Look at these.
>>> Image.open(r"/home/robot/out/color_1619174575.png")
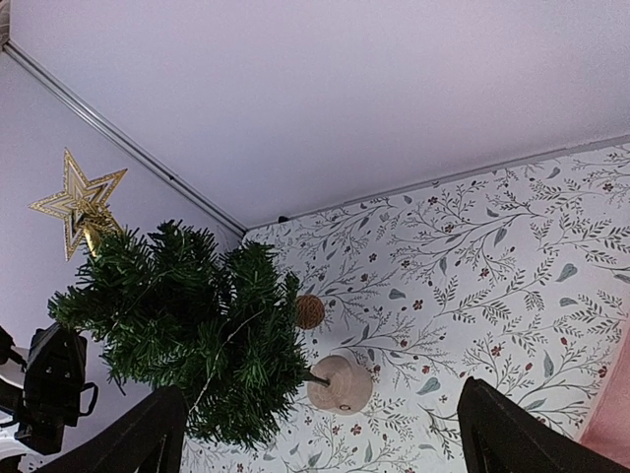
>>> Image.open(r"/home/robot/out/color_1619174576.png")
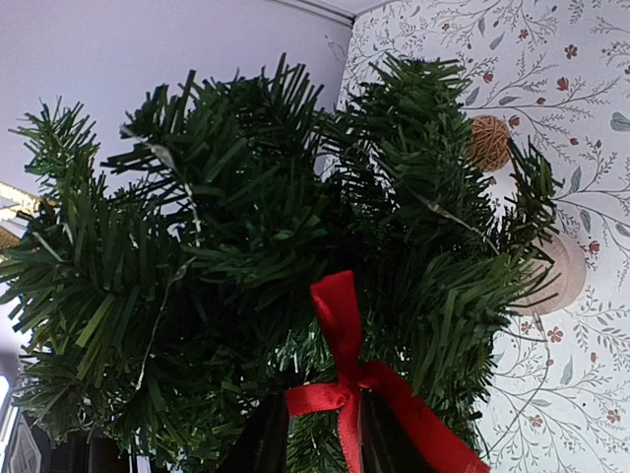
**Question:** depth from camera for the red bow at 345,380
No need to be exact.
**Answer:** 9 centimeters

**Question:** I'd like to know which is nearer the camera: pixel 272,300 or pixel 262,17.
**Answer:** pixel 272,300

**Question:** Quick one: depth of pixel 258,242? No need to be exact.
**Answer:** 9 centimeters

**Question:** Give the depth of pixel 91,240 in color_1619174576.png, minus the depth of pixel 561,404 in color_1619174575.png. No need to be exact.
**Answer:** -18 centimeters

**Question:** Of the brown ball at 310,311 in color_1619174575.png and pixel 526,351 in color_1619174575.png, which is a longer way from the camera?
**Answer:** the brown ball at 310,311 in color_1619174575.png

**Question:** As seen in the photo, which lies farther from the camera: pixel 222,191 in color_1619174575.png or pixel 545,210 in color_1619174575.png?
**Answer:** pixel 222,191 in color_1619174575.png

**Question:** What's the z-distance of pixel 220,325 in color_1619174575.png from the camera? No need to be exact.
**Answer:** 24 centimeters

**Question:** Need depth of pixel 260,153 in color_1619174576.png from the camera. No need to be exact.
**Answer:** 12 centimeters

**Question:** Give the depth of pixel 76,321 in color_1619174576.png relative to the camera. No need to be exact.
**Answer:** 7 centimeters

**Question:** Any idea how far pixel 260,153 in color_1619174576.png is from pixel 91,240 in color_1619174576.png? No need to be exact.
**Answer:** 6 centimeters

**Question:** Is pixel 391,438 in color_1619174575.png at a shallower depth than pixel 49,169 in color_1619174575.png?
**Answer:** yes

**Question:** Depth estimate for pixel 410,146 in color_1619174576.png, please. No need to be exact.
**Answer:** 11 centimeters

